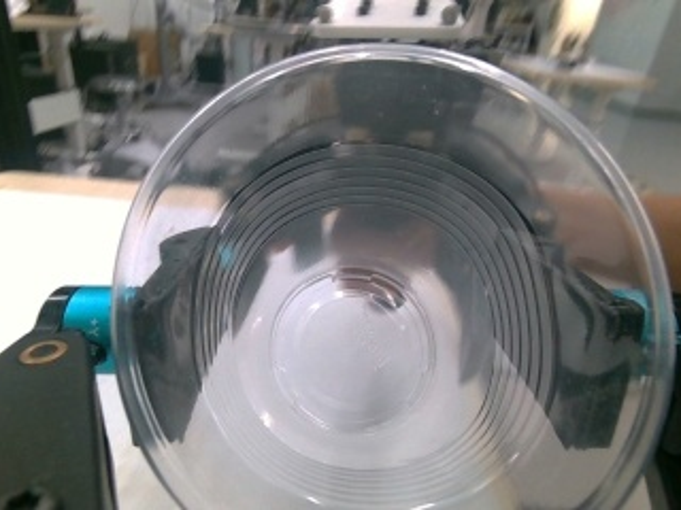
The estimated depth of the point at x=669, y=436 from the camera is 0.07m.
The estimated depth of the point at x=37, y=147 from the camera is 1.23m.
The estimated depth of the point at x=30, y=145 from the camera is 1.20m.
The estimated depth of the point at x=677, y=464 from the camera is 0.07m.
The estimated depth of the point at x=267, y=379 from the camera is 0.12m.
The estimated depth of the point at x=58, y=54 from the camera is 2.64m.
